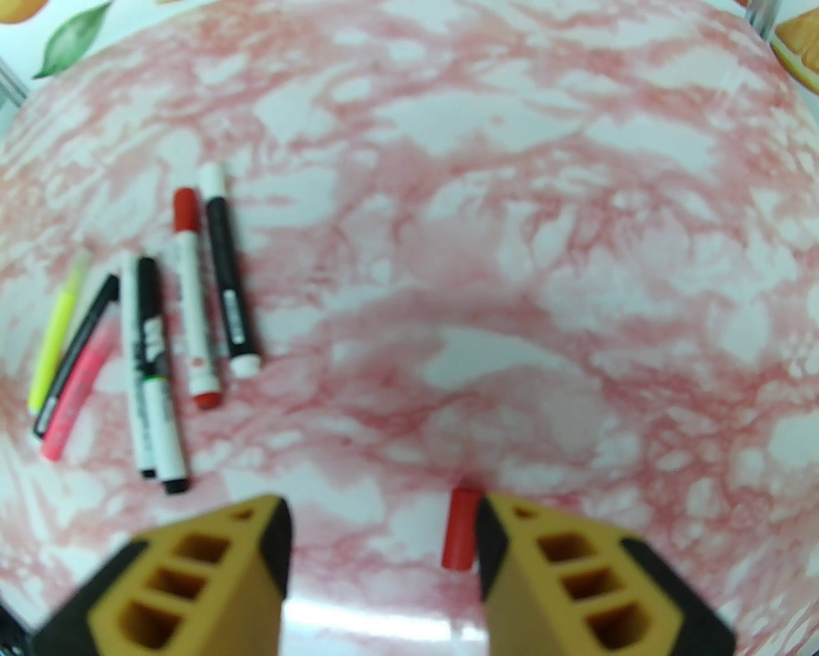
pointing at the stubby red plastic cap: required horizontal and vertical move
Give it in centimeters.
Right by 3.1 cm, then down by 7.4 cm

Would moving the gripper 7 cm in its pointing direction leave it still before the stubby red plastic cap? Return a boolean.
False

